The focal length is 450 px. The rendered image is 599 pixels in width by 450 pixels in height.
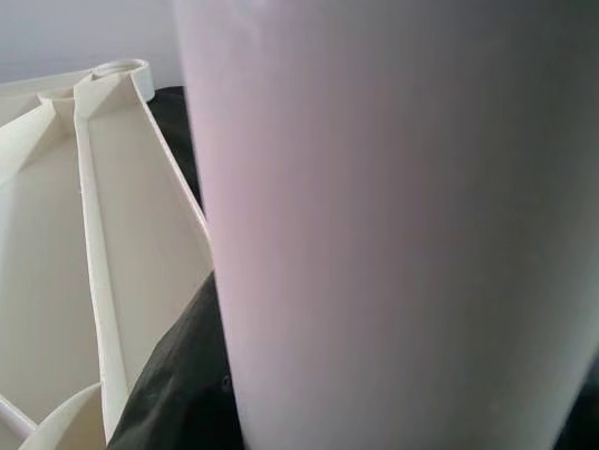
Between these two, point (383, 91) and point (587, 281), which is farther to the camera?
point (587, 281)

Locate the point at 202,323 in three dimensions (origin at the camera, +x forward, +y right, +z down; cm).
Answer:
(6.8, -1.4, 1.4)

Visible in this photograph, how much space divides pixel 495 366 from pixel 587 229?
2.4 centimetres

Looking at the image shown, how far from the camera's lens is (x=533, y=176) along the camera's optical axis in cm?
4.6

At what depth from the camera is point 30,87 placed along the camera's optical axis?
41.5cm

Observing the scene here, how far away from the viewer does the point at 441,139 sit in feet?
0.144

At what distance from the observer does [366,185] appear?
0.155 feet

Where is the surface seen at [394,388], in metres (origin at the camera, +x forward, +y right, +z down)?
(0.057, 0.012, 0.020)

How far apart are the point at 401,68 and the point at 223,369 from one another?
4.4 centimetres

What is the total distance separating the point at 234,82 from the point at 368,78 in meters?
0.015

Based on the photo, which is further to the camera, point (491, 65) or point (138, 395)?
point (138, 395)

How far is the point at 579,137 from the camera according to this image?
46mm

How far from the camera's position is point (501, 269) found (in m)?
0.050

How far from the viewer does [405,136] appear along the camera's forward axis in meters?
0.044

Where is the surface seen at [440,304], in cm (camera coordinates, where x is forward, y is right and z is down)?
(5.2, 1.6, 0.9)

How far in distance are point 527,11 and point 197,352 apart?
56 mm

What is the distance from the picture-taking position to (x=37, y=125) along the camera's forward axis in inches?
14.55

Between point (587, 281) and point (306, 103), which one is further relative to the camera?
point (587, 281)

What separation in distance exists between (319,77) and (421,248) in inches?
0.83

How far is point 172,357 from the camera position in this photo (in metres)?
0.064
